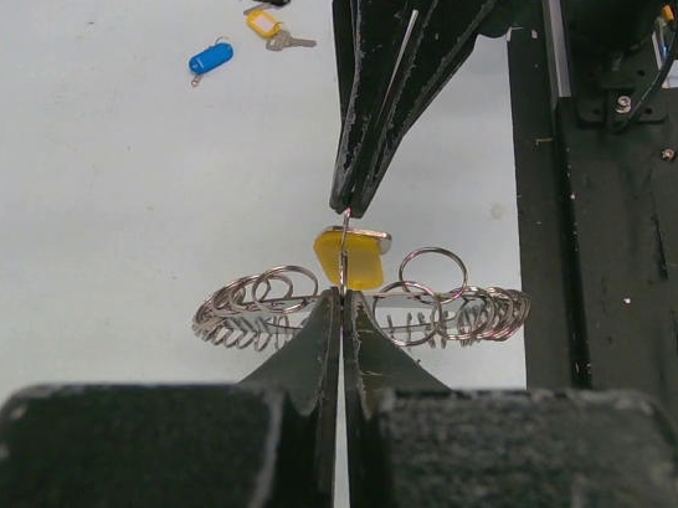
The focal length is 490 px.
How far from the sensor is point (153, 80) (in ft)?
1.681

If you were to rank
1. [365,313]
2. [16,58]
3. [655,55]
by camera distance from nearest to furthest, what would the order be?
[365,313], [655,55], [16,58]

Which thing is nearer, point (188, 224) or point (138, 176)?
point (188, 224)

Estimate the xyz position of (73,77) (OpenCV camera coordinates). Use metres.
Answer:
(-0.293, -0.195, 0.533)

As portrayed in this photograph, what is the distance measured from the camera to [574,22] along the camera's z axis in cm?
42.6

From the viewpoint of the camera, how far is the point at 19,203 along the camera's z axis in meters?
0.475

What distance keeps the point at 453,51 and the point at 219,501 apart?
12.7 cm

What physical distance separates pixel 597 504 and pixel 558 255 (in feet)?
1.237

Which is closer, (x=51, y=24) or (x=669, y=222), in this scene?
(x=669, y=222)

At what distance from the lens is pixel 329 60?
486 mm

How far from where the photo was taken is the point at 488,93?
0.442 metres

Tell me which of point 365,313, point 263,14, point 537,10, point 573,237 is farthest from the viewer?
point 263,14

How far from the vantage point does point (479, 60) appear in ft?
1.506

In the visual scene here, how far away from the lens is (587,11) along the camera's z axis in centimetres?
40.4

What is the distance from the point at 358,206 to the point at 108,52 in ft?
1.663

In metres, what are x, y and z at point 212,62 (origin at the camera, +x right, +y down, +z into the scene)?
(-0.131, -0.199, 0.500)

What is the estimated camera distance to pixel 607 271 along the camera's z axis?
1.168 ft

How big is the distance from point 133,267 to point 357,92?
1.147ft

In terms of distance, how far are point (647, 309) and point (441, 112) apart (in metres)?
0.234

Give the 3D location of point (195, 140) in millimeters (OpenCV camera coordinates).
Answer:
(-139, -110, 470)

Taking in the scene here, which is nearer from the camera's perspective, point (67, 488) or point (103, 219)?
point (67, 488)

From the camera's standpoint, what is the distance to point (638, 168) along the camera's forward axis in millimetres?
382

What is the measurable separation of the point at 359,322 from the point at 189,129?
16.39 inches
